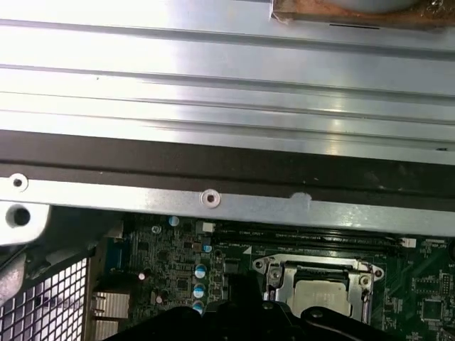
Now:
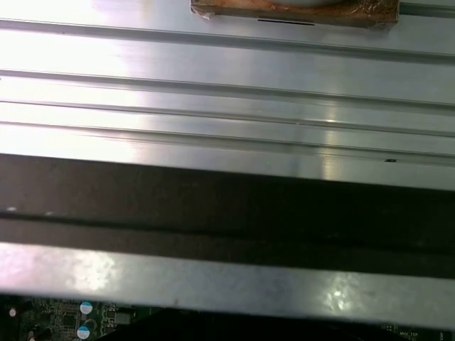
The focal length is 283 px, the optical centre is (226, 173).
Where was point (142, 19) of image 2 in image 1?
[227, 24]
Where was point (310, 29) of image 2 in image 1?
[375, 33]
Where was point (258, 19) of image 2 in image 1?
[330, 24]
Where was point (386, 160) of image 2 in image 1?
[437, 148]
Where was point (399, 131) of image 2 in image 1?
[450, 123]
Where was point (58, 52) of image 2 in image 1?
[151, 54]
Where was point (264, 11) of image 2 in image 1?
[338, 16]
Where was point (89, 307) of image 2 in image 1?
[203, 273]
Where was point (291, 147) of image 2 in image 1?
[355, 138]
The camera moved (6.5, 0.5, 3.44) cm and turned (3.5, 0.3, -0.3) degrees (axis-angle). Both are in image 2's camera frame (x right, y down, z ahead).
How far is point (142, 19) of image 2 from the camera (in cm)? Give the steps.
Same point in image 1: (227, 24)
Lens distortion: small
Corrected for the turn = (227, 24) rotated by (-3.5, -0.3, 0.3) degrees = (226, 45)
Disparity in x = 226 - 142 = 84 px
Pixels from centre = 226 - 226 = 0 px
Depth = (focal length * move right - pixels from centre * move ahead) / disparity = (283 * 6.5 - 0 * 3.44) / 84 = (1839.5 - 0) / 84 = 1839.5 / 84 = 21.9 cm
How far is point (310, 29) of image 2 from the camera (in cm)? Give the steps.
Same point in image 1: (375, 33)
Lens distortion: small
Corrected for the turn = (375, 33) rotated by (-3.5, -0.3, 0.3) degrees = (370, 55)
Disparity in x = 370 - 310 = 60 px
Pixels from centre = 370 - 226 = 144 px
Depth = (focal length * move right - pixels from centre * move ahead) / disparity = (283 * 6.5 - 144 * 3.44) / 60 = (1839.5 - 495.36) / 60 = 1344.14 / 60 = 22.4 cm
